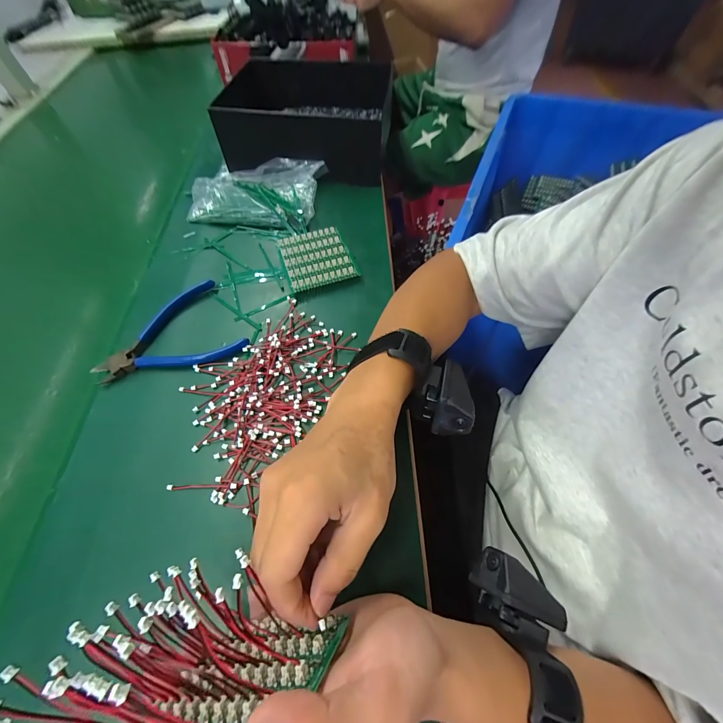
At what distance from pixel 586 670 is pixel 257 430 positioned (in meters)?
0.290

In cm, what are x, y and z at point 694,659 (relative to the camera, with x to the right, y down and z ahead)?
(20.2, 18.1, 19.5)

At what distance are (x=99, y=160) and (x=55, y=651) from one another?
113.9 centimetres

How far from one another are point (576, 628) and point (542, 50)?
116.8 cm

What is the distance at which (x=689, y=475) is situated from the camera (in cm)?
19.5

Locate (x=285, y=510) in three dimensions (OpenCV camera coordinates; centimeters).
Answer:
(-3.6, 7.1, 15.4)

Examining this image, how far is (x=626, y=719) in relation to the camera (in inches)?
7.56

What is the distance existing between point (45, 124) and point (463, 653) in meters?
1.182

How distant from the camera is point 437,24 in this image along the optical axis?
0.726 metres

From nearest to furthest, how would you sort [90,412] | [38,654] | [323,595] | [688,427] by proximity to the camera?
[323,595] → [688,427] → [38,654] → [90,412]

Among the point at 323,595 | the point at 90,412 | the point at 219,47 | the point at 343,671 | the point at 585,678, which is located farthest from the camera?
the point at 219,47

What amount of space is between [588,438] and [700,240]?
17.0cm

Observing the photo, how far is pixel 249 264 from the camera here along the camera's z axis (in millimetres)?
404

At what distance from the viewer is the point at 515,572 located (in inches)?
8.37

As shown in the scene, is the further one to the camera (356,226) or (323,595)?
(356,226)

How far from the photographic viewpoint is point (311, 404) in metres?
0.296

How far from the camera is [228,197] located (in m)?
0.432

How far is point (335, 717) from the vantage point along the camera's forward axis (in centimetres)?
11.5

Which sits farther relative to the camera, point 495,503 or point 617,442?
point 495,503

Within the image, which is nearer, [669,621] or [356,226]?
[669,621]

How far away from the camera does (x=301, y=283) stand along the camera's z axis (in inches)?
14.40

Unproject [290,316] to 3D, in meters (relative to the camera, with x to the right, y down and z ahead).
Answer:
(-0.078, -0.050, 0.354)

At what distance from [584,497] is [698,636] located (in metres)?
0.108
